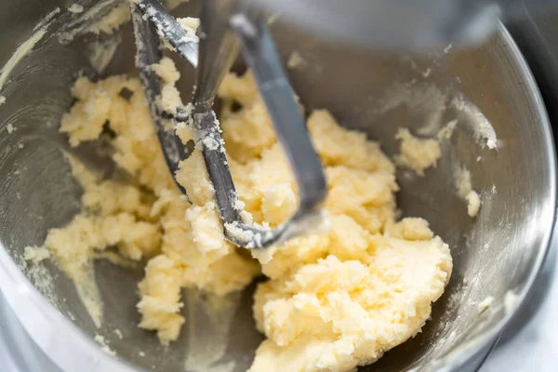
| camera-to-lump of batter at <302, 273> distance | 32.8 cm. |
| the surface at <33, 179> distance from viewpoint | 32.6 cm. |
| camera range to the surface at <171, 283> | 34.3 cm. |
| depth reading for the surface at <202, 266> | 34.2 cm. |
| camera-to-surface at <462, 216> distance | 33.3 cm. |
